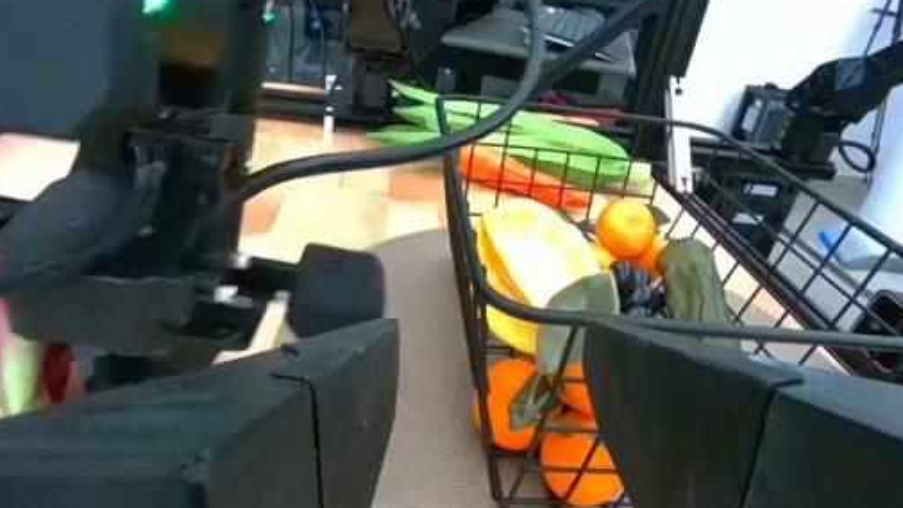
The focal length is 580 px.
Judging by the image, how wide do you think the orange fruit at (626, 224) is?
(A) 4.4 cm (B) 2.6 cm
(A) 4.4 cm

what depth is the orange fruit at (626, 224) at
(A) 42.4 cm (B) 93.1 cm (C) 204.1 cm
(A) 42.4 cm

